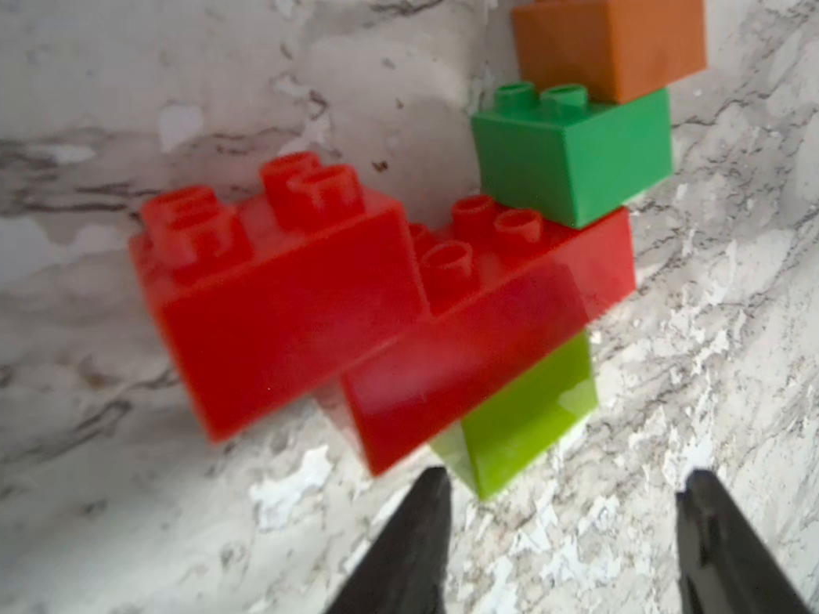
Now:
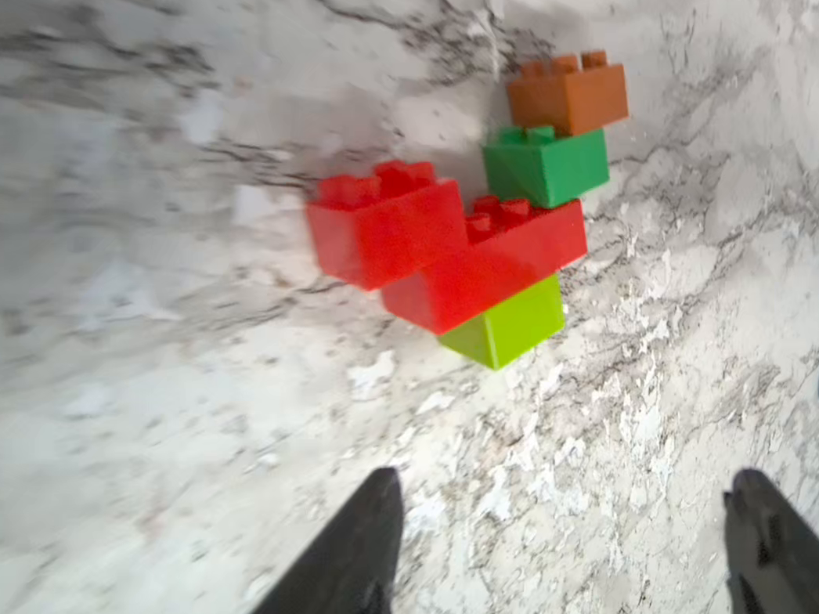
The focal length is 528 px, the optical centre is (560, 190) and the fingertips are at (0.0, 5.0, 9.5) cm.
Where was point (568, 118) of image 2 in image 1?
[611, 72]
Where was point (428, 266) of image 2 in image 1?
[355, 367]
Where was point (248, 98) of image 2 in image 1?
out of view
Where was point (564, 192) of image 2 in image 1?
[601, 200]
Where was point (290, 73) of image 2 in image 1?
out of view
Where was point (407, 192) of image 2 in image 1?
[307, 234]
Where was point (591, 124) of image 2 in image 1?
[648, 82]
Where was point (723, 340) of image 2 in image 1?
[790, 341]
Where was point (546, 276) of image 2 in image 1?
[571, 336]
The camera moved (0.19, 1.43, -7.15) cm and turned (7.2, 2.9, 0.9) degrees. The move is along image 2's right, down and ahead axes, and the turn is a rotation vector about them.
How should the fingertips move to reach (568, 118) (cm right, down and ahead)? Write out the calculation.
Same point in image 1: (611, 72)
Lens distortion: small
Corrected for the turn = (611, 72) rotated by (-7.2, -2.9, -0.9) degrees = (582, 140)
Shift in y = 140 - 118 = 22 px
Pixels from centre = 140 - 190 = -50 px
Depth = (focal length * move down - pixels from centre * move ahead) / shift = (528 * 1.43 - (-50) * (-7.15)) / 22 = (755.04 - 357.5) / 22 = 397.54 / 22 = 18.1 cm
Right of the camera ≈ 0.3 cm
Down from the camera ≈ -2.3 cm
From the fingertips = (right, down, depth) - fingertips = (0.3, -2.3, 18.1) - (0.0, 5.0, 9.5) = (0.3, -7.3, 8.6) cm
If I closed now, would that point be between the fingertips? no
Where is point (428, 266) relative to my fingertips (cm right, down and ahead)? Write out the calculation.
Same point in image 1: (355, 367)
Lens distortion: small
Corrected for the turn = (355, 367) rotated by (-7.2, -2.9, -0.9) degrees = (315, 453)
Shift in y = 453 - 266 = 187 px
Pixels from centre = 453 - 190 = 263 px
Depth = (focal length * move down - pixels from centre * move ahead) / shift = (528 * 1.43 - 263 * (-7.15)) / 187 = (755.04 - (-1880.45)) / 187 = 2635.49 / 187 = 14.1 cm
Right of the camera = (x - centre x) * depth / focal length = (428 - 560) * 14.1 / 528 = -3.5 cm
Down from the camera = (y - centre y) * depth / focal length = (266 - 190) * 14.1 / 528 = 2.0 cm
From the fingertips = (right, down, depth) - fingertips = (-3.5, 2.0, 14.1) - (0.0, 5.0, 9.5) = (-3.5, -3.0, 4.6) cm
If I closed now, would that point be between the fingertips? no
